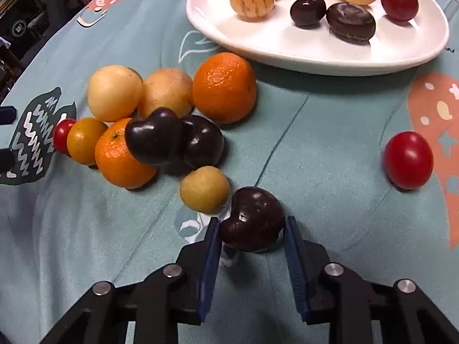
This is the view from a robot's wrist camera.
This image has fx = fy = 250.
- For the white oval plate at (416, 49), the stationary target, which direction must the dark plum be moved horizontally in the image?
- right
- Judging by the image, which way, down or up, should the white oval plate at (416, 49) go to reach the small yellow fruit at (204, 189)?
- down
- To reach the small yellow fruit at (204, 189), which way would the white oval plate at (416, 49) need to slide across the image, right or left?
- left
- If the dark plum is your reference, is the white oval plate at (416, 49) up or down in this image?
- up
